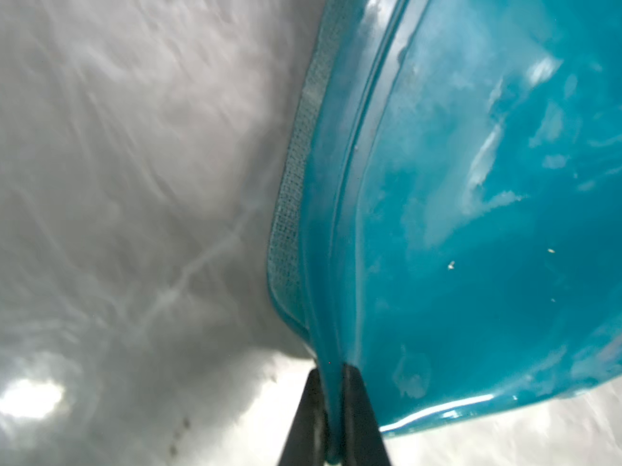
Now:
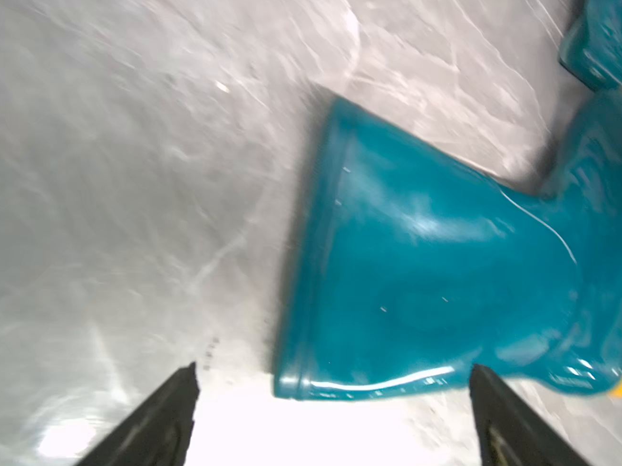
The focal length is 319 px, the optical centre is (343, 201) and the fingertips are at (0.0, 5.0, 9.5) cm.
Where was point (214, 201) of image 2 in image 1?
[179, 167]
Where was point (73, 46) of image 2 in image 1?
out of view
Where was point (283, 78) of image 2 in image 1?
out of view
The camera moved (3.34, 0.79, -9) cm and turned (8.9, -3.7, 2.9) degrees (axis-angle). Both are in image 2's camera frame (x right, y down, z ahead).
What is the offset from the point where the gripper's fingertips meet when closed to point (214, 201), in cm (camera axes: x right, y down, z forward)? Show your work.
Same point in image 1: (179, 167)
Lens distortion: small
Corrected for the turn = (179, 167) rotated by (-8.9, 3.7, -2.9) degrees = (204, 225)
Disparity in y = 225 - 201 = 24 px
Pixels from centre = 225 - 201 = 24 px
Depth = (focal length * move down - pixels from centre * move ahead) / disparity = (319 * 0.79 - 24 * (-9)) / 24 = (252.01 - (-216)) / 24 = 468.01 / 24 = 19.5 cm
Right of the camera = (x - centre x) * depth / focal length = (214 - 343) * 19.5 / 319 = -7.9 cm
Down from the camera = (y - centre y) * depth / focal length = (201 - 201) * 19.5 / 319 = 0.0 cm
From the fingertips = (right, down, depth) - fingertips = (-7.9, 0.0, 19.5) - (0.0, 5.0, 9.5) = (-7.9, -5.0, 10.0) cm
If I closed now, would that point be between the fingertips? no
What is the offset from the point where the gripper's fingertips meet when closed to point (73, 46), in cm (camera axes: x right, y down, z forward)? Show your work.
Same point in image 1: out of view, so can't triangulate
Depth by eye: about 17.5 cm
Right of the camera: about -14.8 cm
Down from the camera: about -8.0 cm
From the fingertips = (right, down, depth) - fingertips = (-14.8, -8.0, 17.5) - (0.0, 5.0, 9.5) = (-14.8, -13.0, 8.0) cm
If I closed now, would that point be between the fingertips? no
